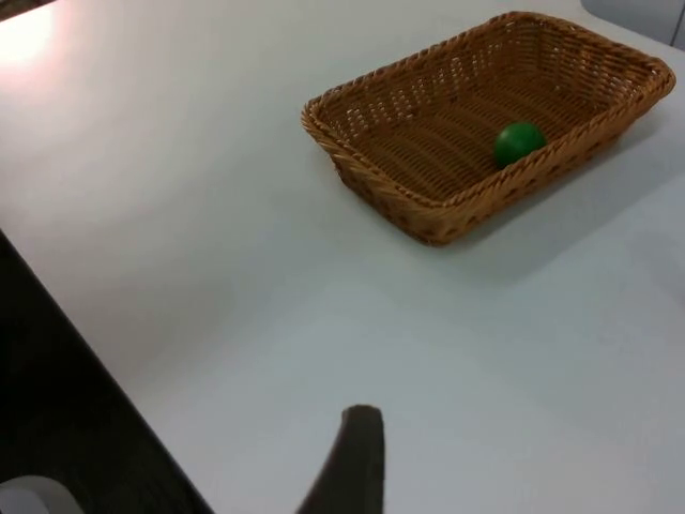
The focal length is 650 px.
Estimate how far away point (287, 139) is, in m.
0.649
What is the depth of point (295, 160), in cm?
62.7
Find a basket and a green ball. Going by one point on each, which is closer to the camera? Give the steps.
Basket: pixel (408, 131), depth ≈ 63.8 cm
Green ball: pixel (521, 138), depth ≈ 55.4 cm
Compare the depths: 55.4 < 63.8
Closer to the camera: green ball
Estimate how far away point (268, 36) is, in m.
0.786
